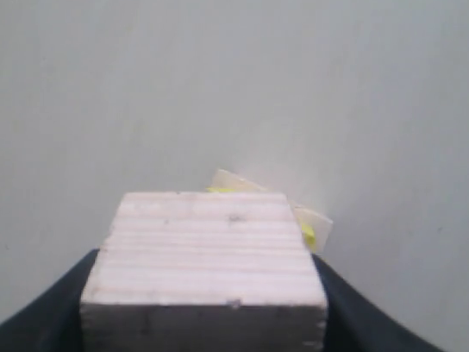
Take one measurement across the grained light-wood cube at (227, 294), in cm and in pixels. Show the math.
Actual size ~ 4.7 cm
Endpoints: (83, 294), (324, 294)
Apparent size = 324 - 83 = 241 px
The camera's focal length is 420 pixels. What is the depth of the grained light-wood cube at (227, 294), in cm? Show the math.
Depth = focal length * actual size / apparent size = 420 * 4.7 / 241 = 8.2 cm
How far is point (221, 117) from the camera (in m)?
0.359
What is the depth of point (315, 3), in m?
0.347
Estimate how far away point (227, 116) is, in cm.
35.8
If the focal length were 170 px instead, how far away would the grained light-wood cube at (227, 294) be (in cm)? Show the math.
Depth = focal length * actual size / apparent size = 170 * 4.7 / 241 = 3.3 cm
